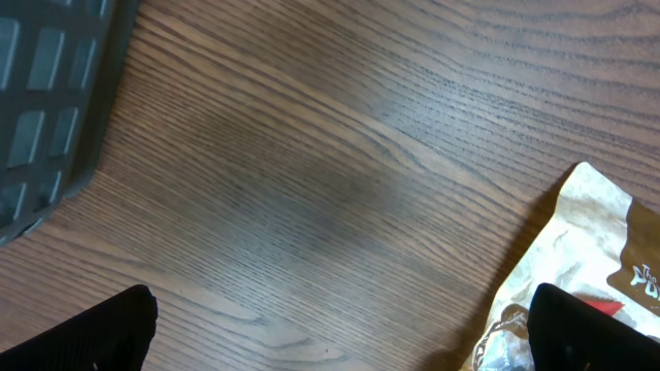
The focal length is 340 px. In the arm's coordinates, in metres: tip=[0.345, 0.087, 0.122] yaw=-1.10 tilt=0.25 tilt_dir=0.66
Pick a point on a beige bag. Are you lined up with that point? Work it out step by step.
Beige bag: at (592, 254)
Going straight down, the gripper lands at: (339, 198)
Offset right in the picture ≈ 0.145 m
Offset up in the picture ≈ -0.023 m
Picture right, in the arm's axes = (cos(yaw), sin(yaw)) = (cos(-1.10), sin(-1.10)) = (0.454, -0.891)
Picture up, in the arm's axes = (-sin(yaw), cos(yaw)) = (0.891, 0.454)
Move = offset right · picture right + offset up · picture up = 0.145 · (0.454, -0.891) + (-0.023) · (0.891, 0.454) = (0.045, -0.140) m
Goal = tip + move = (0.345, 0.087) + (0.045, -0.140) = (0.390, -0.053) m
Distance to move = √(0.045² + (-0.140)²) = 0.147 m
Lined up (within 0.02 m)? 0.147 ≥ 0.02, so no
